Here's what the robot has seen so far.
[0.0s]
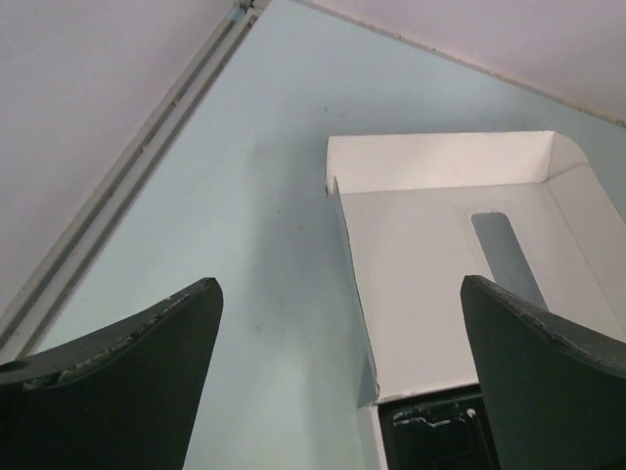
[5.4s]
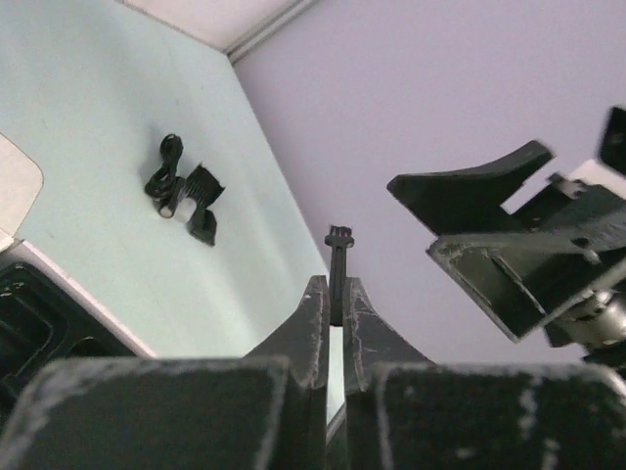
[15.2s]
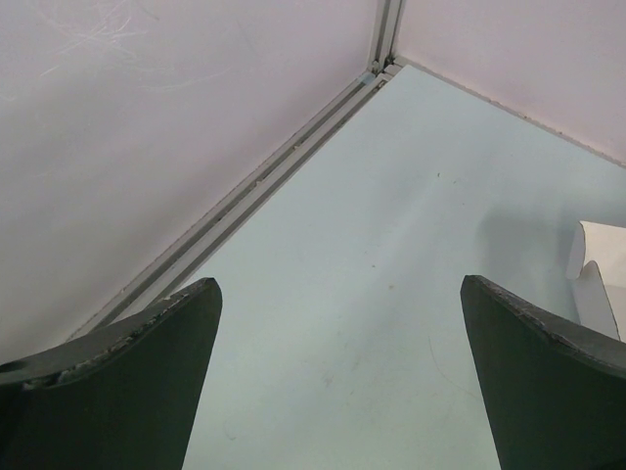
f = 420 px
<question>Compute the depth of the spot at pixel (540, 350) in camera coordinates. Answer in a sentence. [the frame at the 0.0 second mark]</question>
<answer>It's about 0.087 m away.</answer>
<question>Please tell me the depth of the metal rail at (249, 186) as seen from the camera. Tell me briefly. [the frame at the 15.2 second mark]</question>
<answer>Estimated at 0.548 m.</answer>
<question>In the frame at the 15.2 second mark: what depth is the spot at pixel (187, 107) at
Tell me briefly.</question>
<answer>Around 0.407 m.</answer>
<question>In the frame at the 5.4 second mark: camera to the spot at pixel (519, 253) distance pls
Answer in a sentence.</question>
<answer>The depth is 0.220 m.</answer>
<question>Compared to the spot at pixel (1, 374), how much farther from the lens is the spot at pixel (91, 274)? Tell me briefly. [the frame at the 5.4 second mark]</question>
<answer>Around 0.132 m deeper.</answer>
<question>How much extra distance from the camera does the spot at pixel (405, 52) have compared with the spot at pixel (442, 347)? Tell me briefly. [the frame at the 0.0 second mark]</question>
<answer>Roughly 0.248 m.</answer>
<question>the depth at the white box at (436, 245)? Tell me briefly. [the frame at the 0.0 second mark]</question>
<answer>Depth: 0.418 m.</answer>
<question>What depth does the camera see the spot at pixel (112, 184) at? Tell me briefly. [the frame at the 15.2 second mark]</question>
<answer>0.383 m, roughly.</answer>
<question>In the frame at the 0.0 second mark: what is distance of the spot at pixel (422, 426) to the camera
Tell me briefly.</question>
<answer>Approximately 0.369 m.</answer>
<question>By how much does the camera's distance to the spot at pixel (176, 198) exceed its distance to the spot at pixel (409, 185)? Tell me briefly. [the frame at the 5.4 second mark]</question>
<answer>Close to 0.257 m.</answer>
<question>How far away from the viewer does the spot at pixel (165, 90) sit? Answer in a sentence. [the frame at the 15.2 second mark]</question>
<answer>The spot at pixel (165, 90) sits about 0.377 m away.</answer>
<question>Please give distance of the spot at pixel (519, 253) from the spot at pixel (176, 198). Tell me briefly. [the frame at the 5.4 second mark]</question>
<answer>Looks like 0.426 m.</answer>
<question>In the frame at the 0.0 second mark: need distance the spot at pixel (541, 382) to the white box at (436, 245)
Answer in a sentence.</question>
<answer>That's roughly 0.340 m.</answer>
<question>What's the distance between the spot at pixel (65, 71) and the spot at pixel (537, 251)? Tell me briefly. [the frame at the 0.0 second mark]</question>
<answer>About 0.488 m, straight-line.</answer>
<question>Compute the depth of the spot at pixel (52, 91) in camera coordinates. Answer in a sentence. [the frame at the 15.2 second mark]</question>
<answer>It's about 0.298 m away.</answer>
